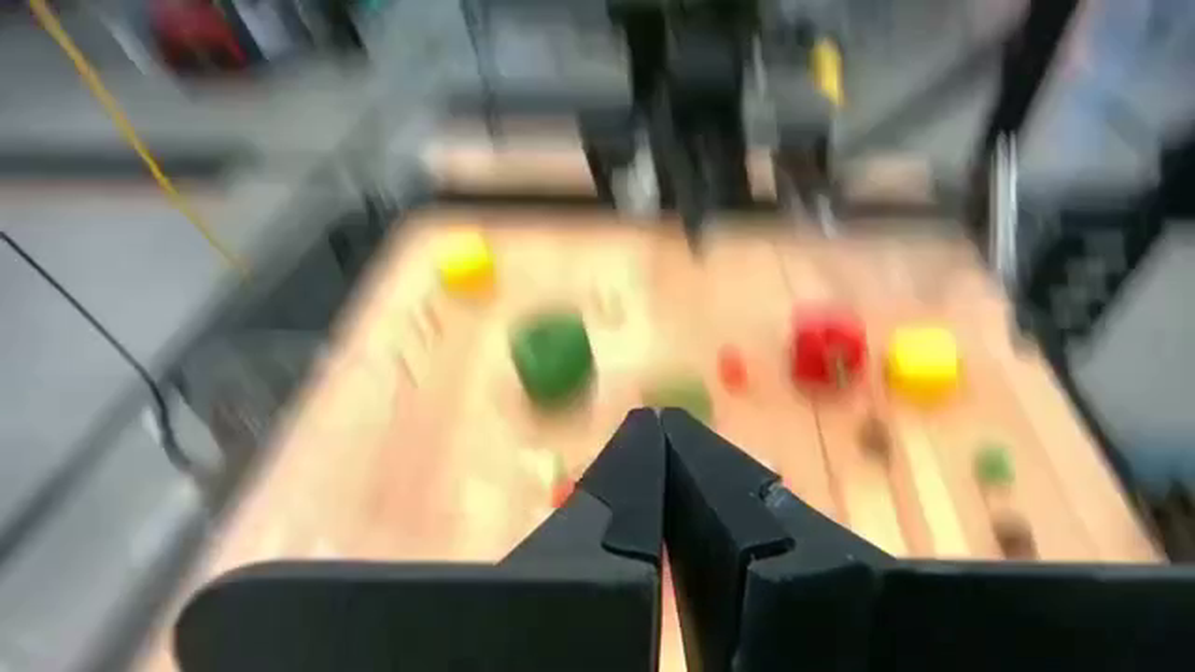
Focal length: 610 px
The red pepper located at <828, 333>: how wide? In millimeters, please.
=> 62 mm
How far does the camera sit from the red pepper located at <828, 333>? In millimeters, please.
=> 534 mm
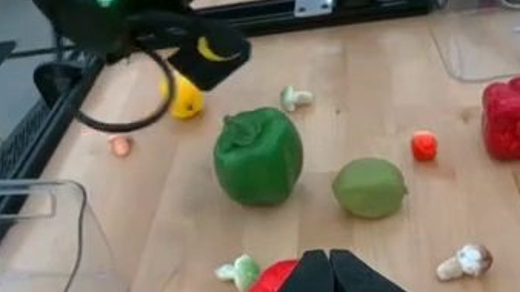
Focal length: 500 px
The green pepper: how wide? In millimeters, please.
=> 77 mm
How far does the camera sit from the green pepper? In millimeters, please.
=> 416 mm
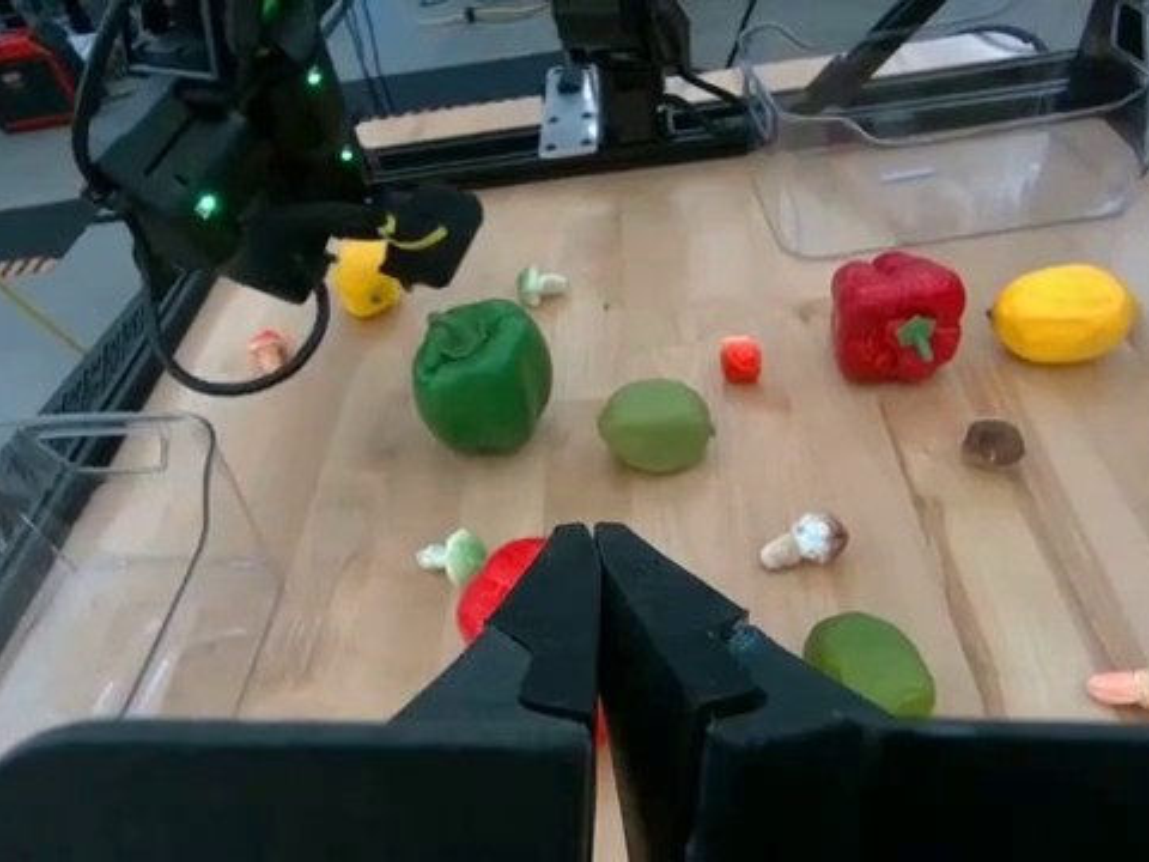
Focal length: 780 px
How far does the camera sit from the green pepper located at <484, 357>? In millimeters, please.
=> 415 mm
